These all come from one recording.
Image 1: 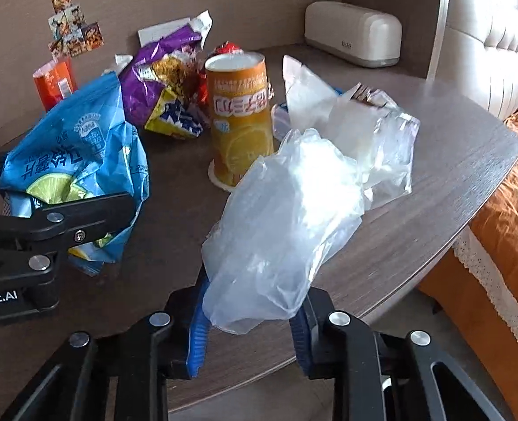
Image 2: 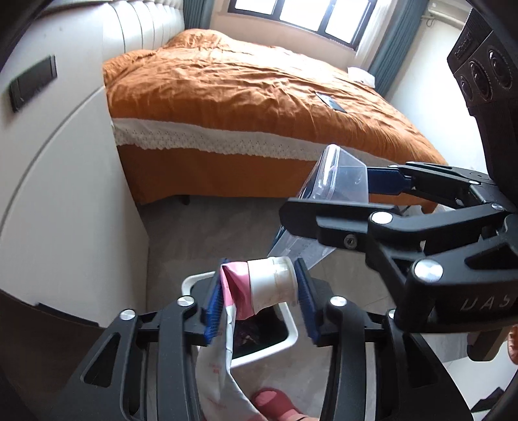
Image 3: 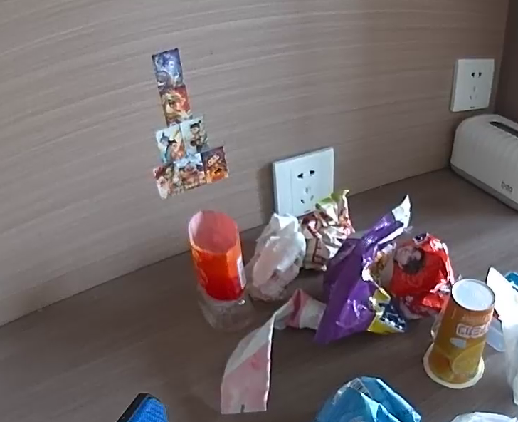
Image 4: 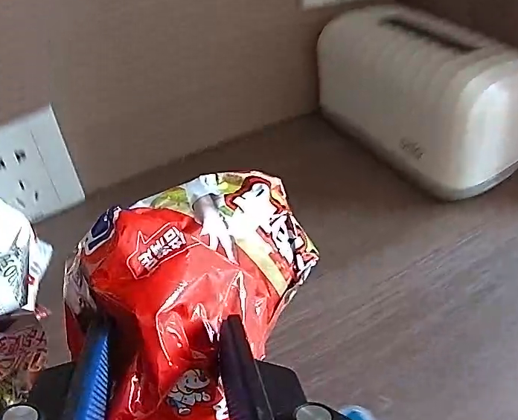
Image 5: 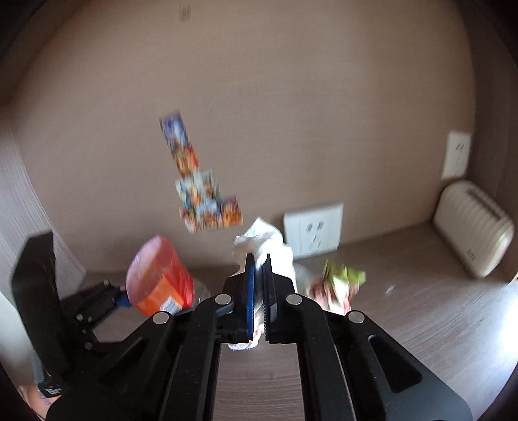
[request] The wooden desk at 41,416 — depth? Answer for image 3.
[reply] around 34.8cm
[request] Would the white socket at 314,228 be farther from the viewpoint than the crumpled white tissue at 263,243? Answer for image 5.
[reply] yes
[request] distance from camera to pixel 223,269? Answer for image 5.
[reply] around 32.7cm
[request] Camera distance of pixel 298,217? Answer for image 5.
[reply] around 27.4cm
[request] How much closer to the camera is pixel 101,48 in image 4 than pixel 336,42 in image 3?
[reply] 19.8cm
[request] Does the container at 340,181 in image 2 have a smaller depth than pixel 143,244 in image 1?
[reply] yes
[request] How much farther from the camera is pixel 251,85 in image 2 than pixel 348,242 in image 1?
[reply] 36.1cm
